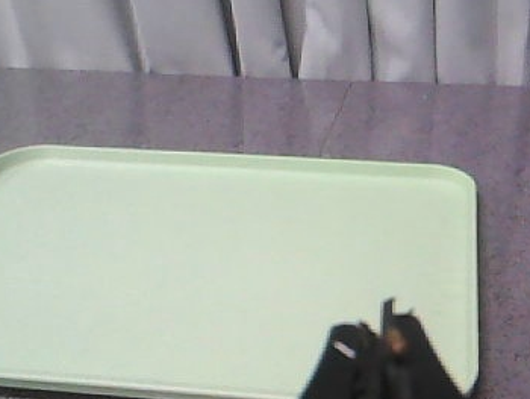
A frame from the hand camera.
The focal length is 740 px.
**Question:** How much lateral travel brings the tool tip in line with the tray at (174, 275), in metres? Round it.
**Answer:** 0.12 m to the left

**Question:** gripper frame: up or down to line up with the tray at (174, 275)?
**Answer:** down

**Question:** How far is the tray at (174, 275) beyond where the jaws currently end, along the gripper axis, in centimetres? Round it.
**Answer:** 31 cm

